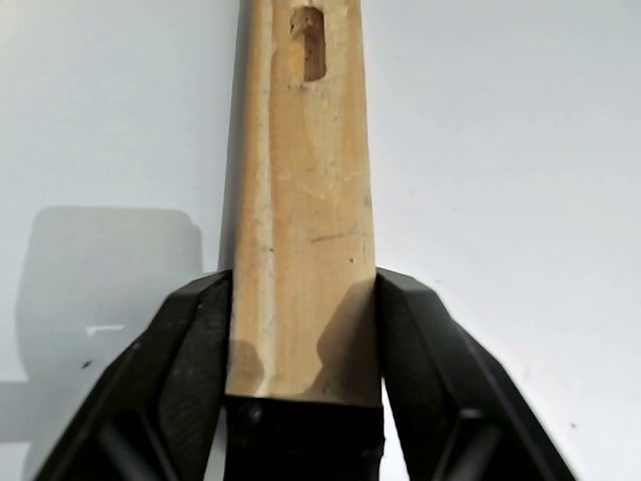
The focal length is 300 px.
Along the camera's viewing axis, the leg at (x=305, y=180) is 9.5 cm out.
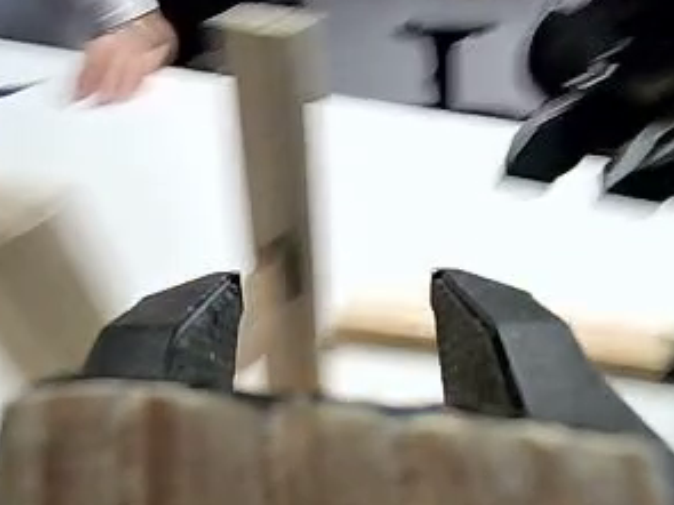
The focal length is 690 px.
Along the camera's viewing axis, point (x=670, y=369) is 41.6 cm out.
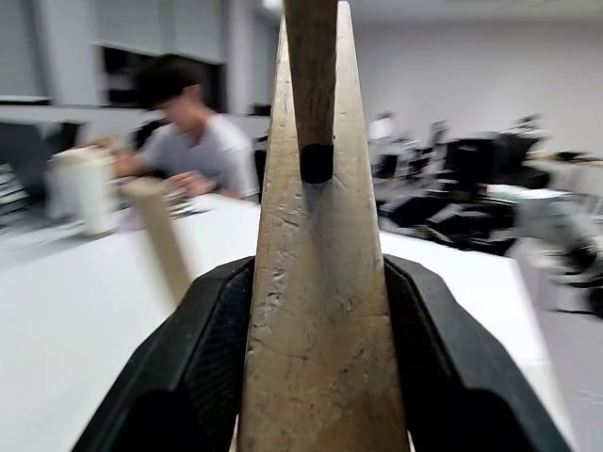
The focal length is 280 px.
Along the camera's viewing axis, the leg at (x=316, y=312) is 7.7 cm out.
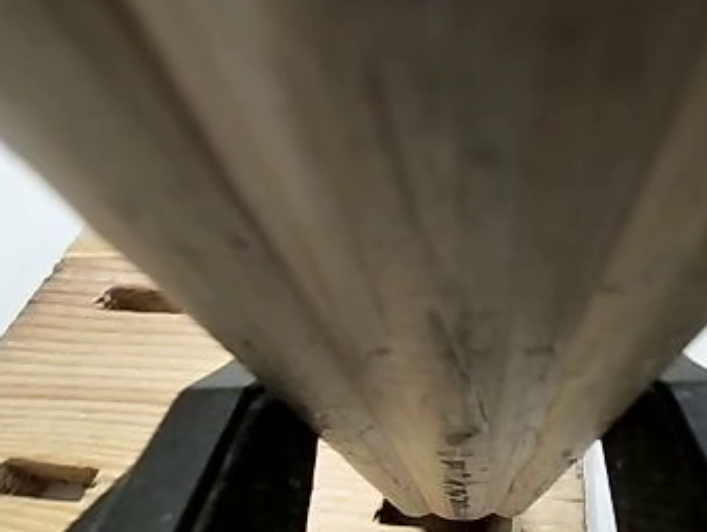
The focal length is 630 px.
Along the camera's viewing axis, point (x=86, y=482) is 22.8 cm out.
